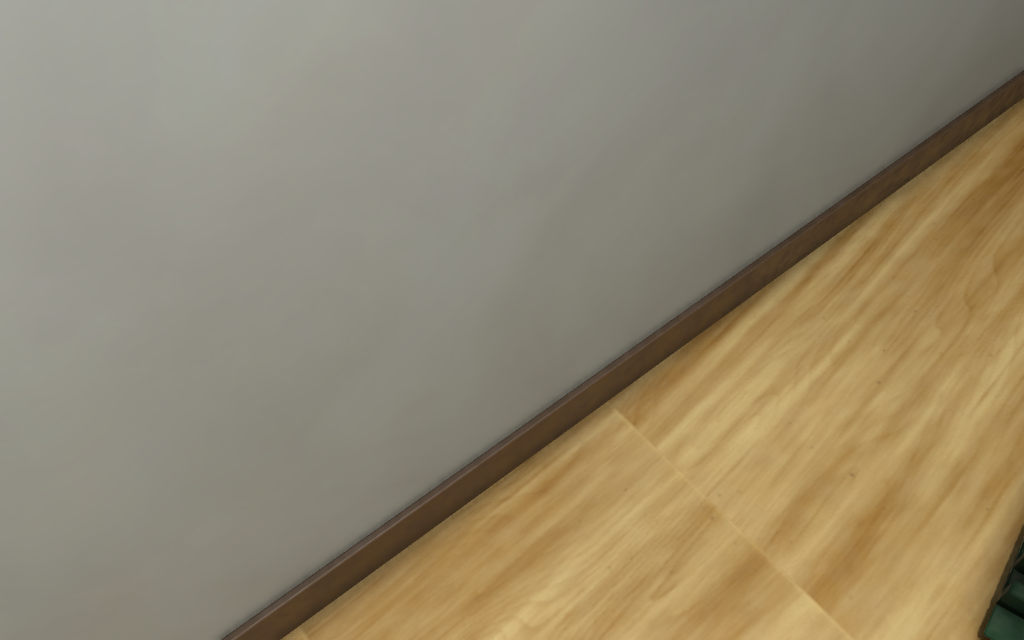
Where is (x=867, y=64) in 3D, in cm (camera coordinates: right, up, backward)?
(49.6, 35.7, -114.3)

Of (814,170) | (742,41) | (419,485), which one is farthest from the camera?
(814,170)

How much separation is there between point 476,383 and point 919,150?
0.95 metres

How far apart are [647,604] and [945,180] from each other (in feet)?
3.23

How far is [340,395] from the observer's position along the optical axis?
0.85m

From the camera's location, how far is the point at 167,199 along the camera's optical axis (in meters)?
0.59

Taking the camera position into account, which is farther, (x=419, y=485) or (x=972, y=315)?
(x=972, y=315)

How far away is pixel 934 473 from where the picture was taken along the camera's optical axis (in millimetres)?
1152

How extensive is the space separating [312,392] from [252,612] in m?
0.36

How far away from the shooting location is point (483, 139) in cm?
75.5

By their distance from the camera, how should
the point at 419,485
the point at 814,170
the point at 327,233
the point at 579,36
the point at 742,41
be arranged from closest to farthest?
the point at 327,233, the point at 579,36, the point at 742,41, the point at 419,485, the point at 814,170

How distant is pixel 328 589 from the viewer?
1.07 metres

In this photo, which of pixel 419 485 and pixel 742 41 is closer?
pixel 742 41

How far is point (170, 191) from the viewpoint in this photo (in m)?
0.59

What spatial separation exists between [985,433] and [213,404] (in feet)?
3.46

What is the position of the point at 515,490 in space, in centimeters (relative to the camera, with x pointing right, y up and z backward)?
(0.5, -24.6, -118.4)

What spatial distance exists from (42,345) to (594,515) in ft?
2.50

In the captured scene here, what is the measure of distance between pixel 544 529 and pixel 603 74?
2.079 feet

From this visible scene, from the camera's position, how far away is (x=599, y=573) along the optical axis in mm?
1099

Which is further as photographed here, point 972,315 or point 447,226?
point 972,315

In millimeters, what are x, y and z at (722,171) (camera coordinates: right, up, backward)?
(275, 194, -1072)

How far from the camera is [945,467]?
1.16 metres

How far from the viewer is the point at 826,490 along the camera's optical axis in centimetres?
114.8
